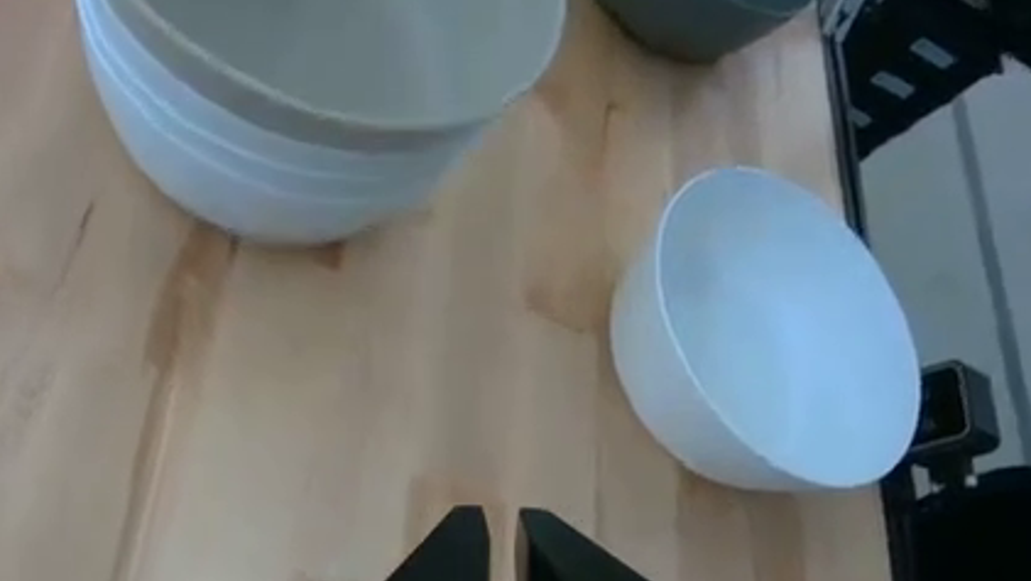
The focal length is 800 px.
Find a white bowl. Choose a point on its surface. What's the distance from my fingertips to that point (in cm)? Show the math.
Where the fingertips would meet: at (504, 541), depth ≈ 11.0 cm
White bowl: at (757, 324), depth ≈ 42.8 cm
Forward = object depth - fingertip depth = 42.8 - 11.0 = 31.8 cm
Right of the fingertips ≈ 16.7 cm
Down from the fingertips ≈ -6.1 cm
Distance = sqrt(forward^2 + right^2 + down^2) = sqrt(31.8^2 + 16.7^2 + (-6.1)^2) = 36.4 cm
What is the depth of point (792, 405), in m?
0.411
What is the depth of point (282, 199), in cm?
26.7
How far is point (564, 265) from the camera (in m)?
0.390
